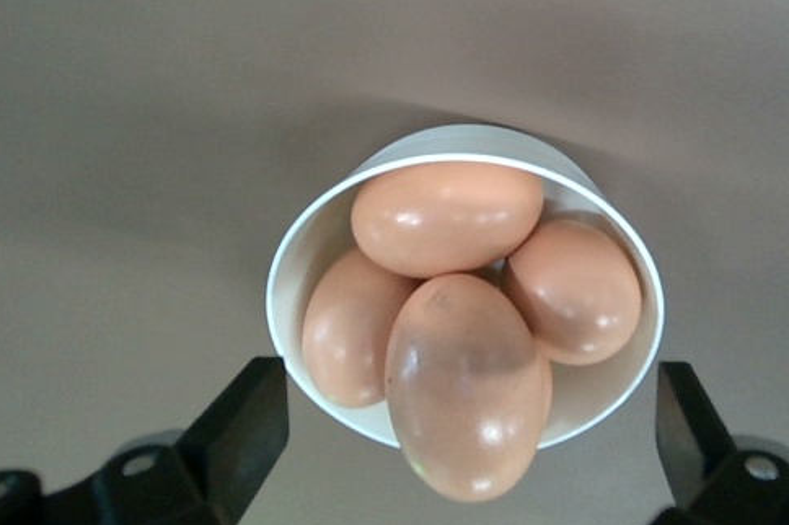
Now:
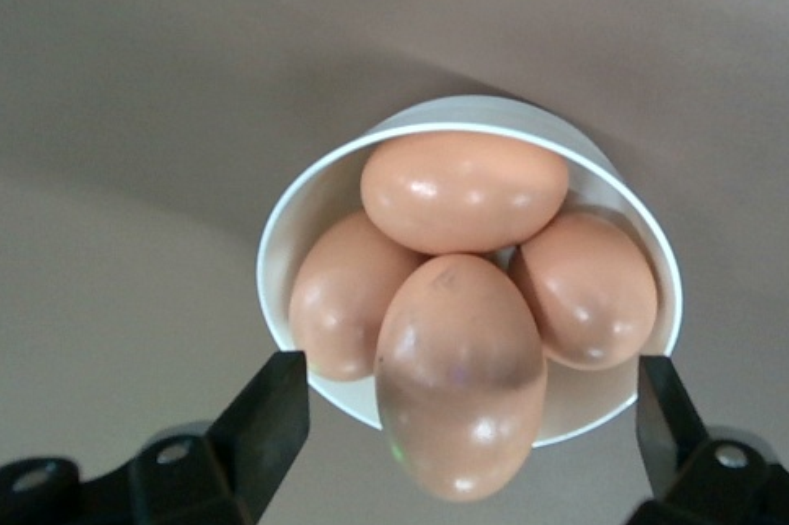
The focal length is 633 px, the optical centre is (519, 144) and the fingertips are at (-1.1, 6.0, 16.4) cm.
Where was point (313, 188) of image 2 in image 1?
[309, 231]
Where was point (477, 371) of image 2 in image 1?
[477, 380]
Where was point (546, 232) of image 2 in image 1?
[530, 241]
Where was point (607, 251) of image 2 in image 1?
[588, 253]
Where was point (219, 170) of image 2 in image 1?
[220, 225]
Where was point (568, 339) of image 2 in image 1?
[559, 339]
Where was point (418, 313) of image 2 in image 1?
[417, 334]
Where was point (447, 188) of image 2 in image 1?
[430, 215]
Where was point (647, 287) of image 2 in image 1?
[629, 281]
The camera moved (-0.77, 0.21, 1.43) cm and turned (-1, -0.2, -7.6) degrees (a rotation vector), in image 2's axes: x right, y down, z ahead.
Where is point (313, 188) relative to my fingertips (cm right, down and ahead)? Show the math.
Match in image 1: (309, 231)
Lens distortion: small
With the camera's turn undone = (309, 231) rotated by (1, 0.2, 7.6) degrees = (303, 191)
Shift in x = 303 - 313 = -10 px
Pixels from centre = 303 - 519 = -216 px
Depth = (focal length * move right - pixels from centre * move ahead) / shift = (633 * (-0.77) - (-216) * 1.43) / (-10) = (-487.41 - (-308.88)) / (-10) = -178.53 / (-10) = 17.9 cm
Right of the camera = (x - centre x) * depth / focal length = (313 - 519) * 17.9 / 633 = -5.8 cm
Down from the camera = (y - centre y) * depth / focal length = (188 - 144) * 17.9 / 633 = 1.2 cm
Offset = (right, down, depth) - fingertips = (-5.8, 1.2, 17.9) - (-1.1, 6.0, 16.4) = (-4.7, -4.8, 1.5) cm
Between the fingers? no
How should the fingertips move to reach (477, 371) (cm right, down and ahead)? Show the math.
Match in image 1: (477, 380)
Lens distortion: small
With the camera's turn undone = (477, 380) rotated by (1, 0.2, 7.6) degrees = (450, 360)
Shift in x = 450 - 477 = -27 px
Pixels from centre = 450 - 519 = -69 px
Depth = (focal length * move right - pixels from centre * move ahead) / shift = (633 * (-0.77) - (-69) * 1.43) / (-27) = (-487.41 - (-98.67)) / (-27) = -388.74 / (-27) = 14.4 cm
Right of the camera = (x - centre x) * depth / focal length = (477 - 519) * 14.4 / 633 = -1.0 cm
Down from the camera = (y - centre y) * depth / focal length = (371 - 144) * 14.4 / 633 = 5.2 cm
Offset = (right, down, depth) - fingertips = (-1.0, 5.2, 14.4) - (-1.1, 6.0, 16.4) = (0.1, -0.8, -2.0) cm
Between the fingers? yes
